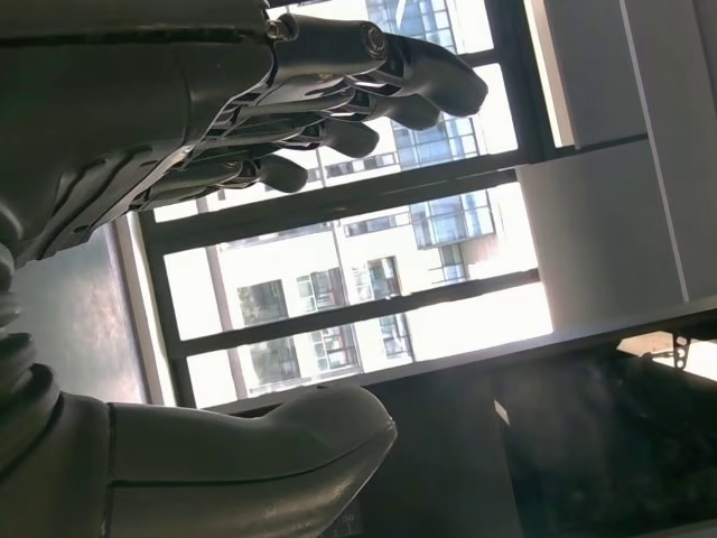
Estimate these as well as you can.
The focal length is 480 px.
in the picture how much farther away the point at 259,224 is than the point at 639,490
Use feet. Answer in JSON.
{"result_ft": 5.9}

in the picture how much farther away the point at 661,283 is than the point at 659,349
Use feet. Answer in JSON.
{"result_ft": 5.3}

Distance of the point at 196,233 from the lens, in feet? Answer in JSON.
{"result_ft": 7.0}

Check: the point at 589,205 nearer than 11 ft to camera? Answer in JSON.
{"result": true}

